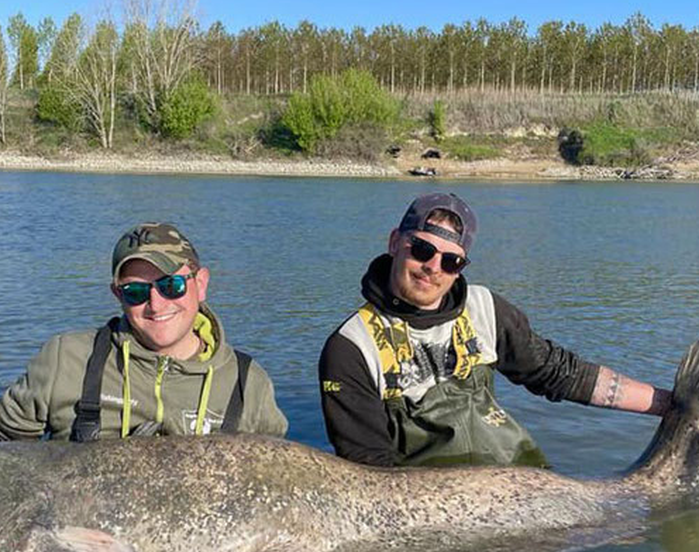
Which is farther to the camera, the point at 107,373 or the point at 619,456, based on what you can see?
the point at 619,456

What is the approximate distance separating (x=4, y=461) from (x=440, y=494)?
2.31 meters

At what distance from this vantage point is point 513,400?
8563mm

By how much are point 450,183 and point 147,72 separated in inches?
1209

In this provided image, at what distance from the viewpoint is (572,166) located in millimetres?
75120

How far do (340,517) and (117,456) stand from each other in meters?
1.20

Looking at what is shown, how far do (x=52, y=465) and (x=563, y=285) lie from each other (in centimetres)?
1377

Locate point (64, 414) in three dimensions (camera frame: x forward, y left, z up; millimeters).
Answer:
(4527, 1580, -767)

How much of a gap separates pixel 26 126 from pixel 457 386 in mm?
77495

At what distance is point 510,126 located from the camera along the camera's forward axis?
270 ft

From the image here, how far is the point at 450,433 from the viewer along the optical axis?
5174 mm

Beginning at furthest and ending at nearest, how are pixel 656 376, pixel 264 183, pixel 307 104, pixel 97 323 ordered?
pixel 307 104 → pixel 264 183 → pixel 97 323 → pixel 656 376

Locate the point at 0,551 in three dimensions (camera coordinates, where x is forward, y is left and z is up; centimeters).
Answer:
(378, 164, -129)

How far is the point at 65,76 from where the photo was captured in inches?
2903

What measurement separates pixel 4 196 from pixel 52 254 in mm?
19231

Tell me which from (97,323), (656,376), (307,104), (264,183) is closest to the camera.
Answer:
(656,376)

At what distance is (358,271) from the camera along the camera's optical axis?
18107 mm

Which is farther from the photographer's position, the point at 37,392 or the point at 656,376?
the point at 656,376

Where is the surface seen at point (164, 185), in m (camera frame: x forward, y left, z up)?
(47.34, 10.47, 5.14)

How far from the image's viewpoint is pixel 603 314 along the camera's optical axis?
13.6 m

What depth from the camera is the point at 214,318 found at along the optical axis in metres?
4.80

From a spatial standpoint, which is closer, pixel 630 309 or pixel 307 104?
pixel 630 309

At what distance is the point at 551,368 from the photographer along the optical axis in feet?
18.2
